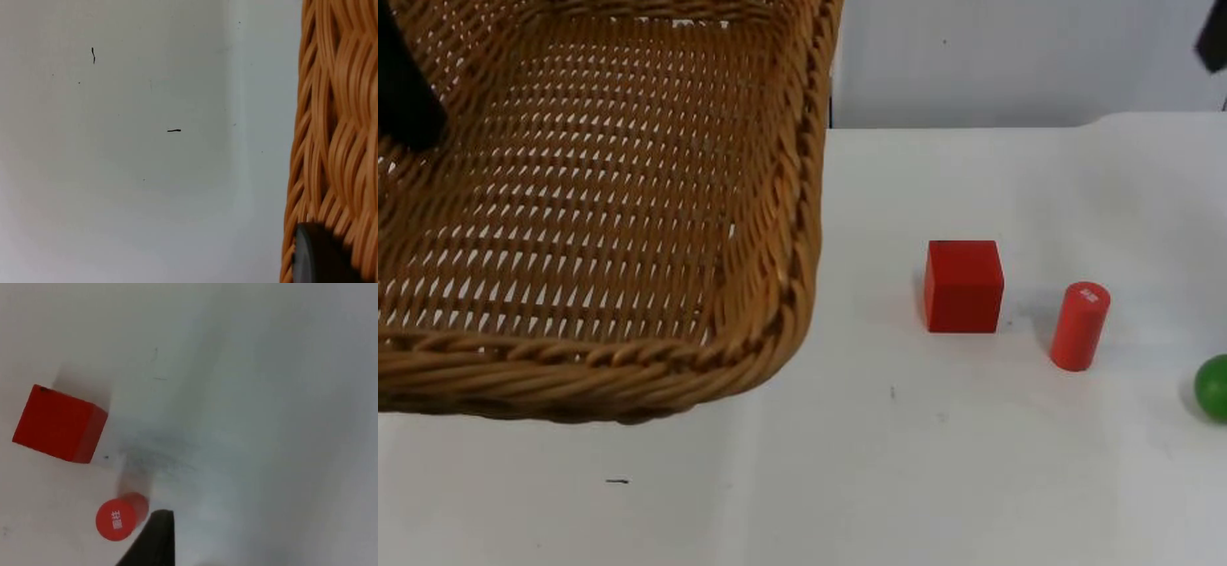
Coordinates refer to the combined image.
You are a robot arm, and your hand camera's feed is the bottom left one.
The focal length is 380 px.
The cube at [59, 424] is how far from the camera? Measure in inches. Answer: About 11.5 inches.
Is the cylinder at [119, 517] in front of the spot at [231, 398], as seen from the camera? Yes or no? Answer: Yes.
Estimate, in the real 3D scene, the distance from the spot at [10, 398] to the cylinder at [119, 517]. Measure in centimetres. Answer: About 16.2 centimetres.
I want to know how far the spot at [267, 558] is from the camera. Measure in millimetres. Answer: About 316 millimetres.
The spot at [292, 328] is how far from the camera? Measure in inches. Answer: About 13.5 inches.
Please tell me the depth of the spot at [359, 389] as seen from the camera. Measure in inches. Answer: About 13.1 inches.
